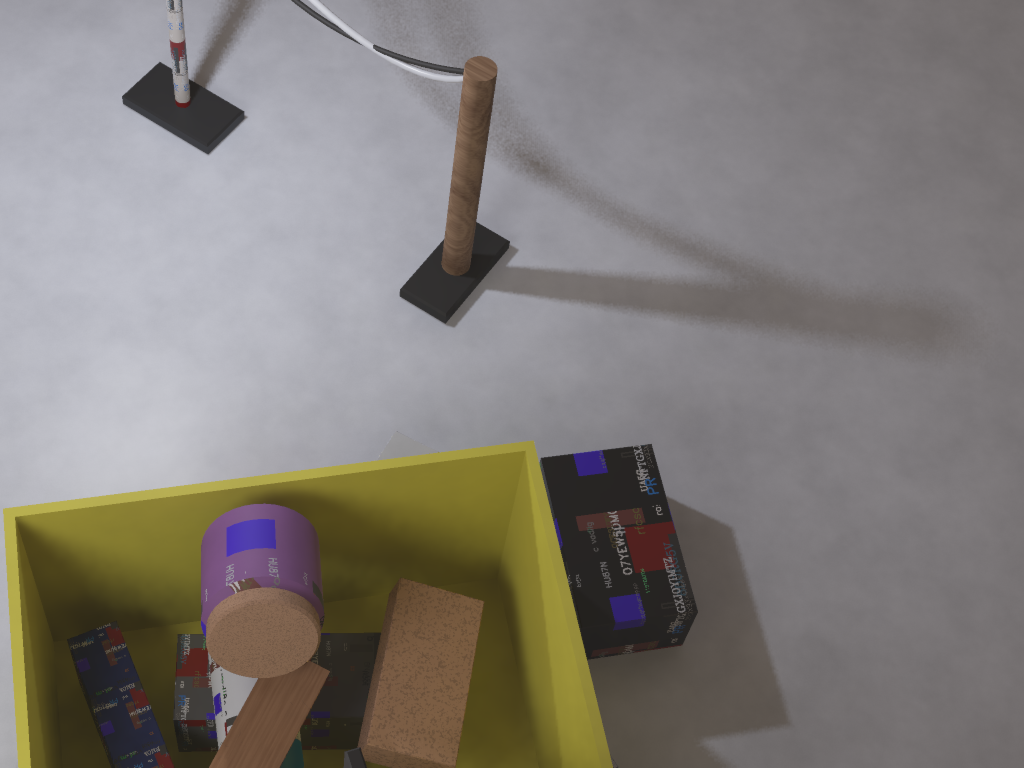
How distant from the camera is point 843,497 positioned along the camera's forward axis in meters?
1.517

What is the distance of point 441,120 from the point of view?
66.92 inches

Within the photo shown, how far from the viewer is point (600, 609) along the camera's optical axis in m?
1.358

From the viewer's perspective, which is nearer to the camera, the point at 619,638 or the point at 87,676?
the point at 87,676

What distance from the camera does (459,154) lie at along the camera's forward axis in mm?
1441

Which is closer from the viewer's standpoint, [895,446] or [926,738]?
[926,738]

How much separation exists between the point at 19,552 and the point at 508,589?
1.314 feet

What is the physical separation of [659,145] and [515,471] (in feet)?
1.804

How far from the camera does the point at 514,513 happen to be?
4.350 feet

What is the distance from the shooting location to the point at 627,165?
1694mm

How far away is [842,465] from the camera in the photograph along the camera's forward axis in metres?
1.535

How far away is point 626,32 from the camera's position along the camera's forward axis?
1790 mm

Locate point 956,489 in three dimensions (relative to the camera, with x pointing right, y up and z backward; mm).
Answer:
(400, -95, -1534)

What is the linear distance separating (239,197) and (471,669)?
568 mm

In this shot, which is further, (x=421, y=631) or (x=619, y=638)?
(x=619, y=638)

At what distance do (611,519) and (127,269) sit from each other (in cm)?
51.3

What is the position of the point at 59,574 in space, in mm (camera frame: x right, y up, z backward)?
(-337, -142, -1270)
